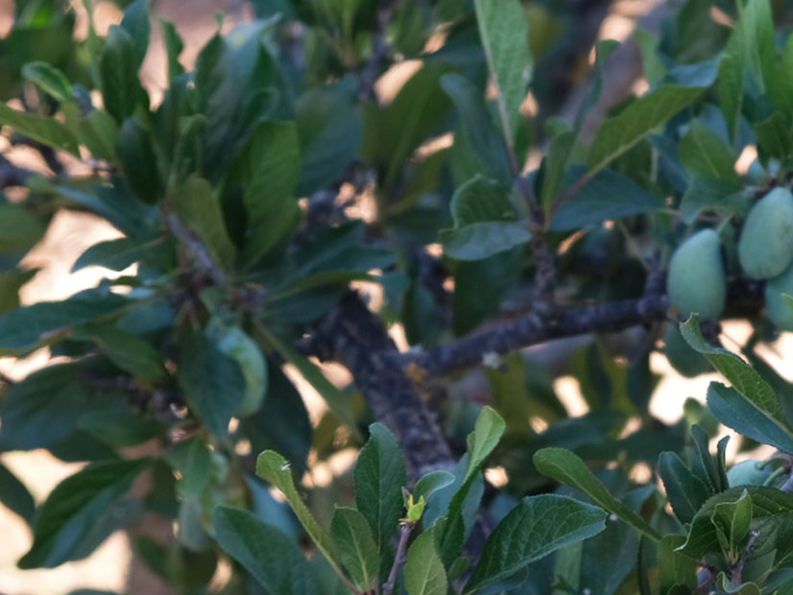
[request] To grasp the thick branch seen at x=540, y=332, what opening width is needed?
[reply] ~0.012 m
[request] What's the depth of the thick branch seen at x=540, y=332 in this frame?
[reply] ~0.782 m
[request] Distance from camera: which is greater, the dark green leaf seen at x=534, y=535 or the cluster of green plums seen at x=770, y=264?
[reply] the cluster of green plums
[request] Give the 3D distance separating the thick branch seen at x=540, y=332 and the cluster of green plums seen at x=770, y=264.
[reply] ~0.138 m
